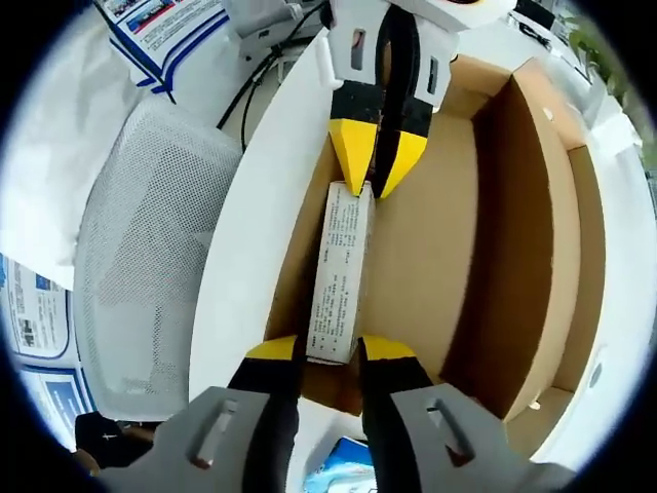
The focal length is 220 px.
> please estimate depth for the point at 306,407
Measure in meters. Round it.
approx. 0.17 meters
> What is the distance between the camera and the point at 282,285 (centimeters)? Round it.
approx. 11 centimeters
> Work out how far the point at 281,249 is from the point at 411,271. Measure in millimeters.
approx. 125 millimeters
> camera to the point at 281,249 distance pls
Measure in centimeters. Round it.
approx. 21 centimeters
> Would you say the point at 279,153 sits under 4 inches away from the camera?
no
